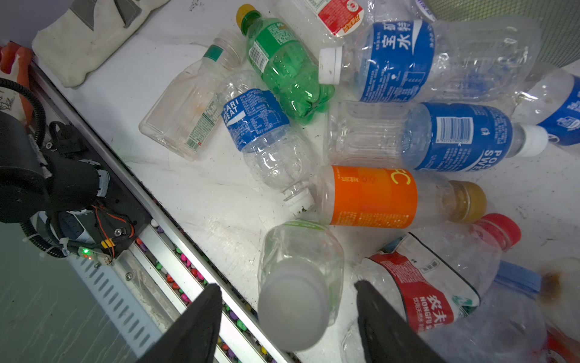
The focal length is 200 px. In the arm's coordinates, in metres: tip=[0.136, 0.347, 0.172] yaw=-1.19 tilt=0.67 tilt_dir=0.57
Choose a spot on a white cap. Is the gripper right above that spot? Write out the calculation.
White cap: pixel (296, 292)
Spot straight below the gripper: (284, 292)
Error right in the image: about 0.007 m
Error up in the image: about 0.003 m
Image right, in the arm's axes = (cos(yaw), sin(yaw)) = (cos(-1.19), sin(-1.19)) = (0.372, -0.928)
Image up, in the arm's axes = (-sin(yaw), cos(yaw)) = (0.928, 0.372)
Move = error right * image right + error up * image up = 0.007 * (0.372, -0.928) + 0.003 * (0.928, 0.372) = (0.005, -0.005) m
Goal = tip + move = (0.136, 0.347) + (0.005, -0.005) = (0.141, 0.342) m
Distance to move = sqrt(0.005^2 + (-0.005)^2) = 0.007 m
Lined up (within 0.02 m)? 0.007 < 0.02, so yes
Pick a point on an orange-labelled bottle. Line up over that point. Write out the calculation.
Orange-labelled bottle: pixel (373, 196)
Spot straight below the gripper: (284, 292)
Error right in the image: about 0.069 m
Error up in the image: about 0.050 m
Image right, in the arm's axes = (cos(yaw), sin(yaw)) = (cos(-1.19), sin(-1.19)) = (0.372, -0.928)
Image up, in the arm's axes = (-sin(yaw), cos(yaw)) = (0.928, 0.372)
Move = error right * image right + error up * image up = 0.069 * (0.372, -0.928) + 0.050 * (0.928, 0.372) = (0.072, -0.045) m
Goal = tip + move = (0.136, 0.347) + (0.072, -0.045) = (0.208, 0.302) m
Distance to move = sqrt(0.072^2 + (-0.045)^2) = 0.085 m
Already lined up (within 0.02 m)? 0.085 >= 0.02, so no
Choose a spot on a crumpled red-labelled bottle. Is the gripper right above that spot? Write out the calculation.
Crumpled red-labelled bottle: pixel (433, 283)
Spot straight below the gripper: (284, 292)
Error right in the image: about 0.120 m
Error up in the image: about -0.023 m (measured parallel to the ground, though from here the point appears above the landing spot)
Image right, in the arm's axes = (cos(yaw), sin(yaw)) = (cos(-1.19), sin(-1.19)) = (0.372, -0.928)
Image up, in the arm's axes = (-sin(yaw), cos(yaw)) = (0.928, 0.372)
Move = error right * image right + error up * image up = 0.120 * (0.372, -0.928) + (-0.023) * (0.928, 0.372) = (0.023, -0.120) m
Goal = tip + move = (0.136, 0.347) + (0.023, -0.120) = (0.159, 0.227) m
Distance to move = sqrt(0.023^2 + (-0.120)^2) = 0.122 m
Lined up (within 0.02 m)? 0.122 >= 0.02, so no
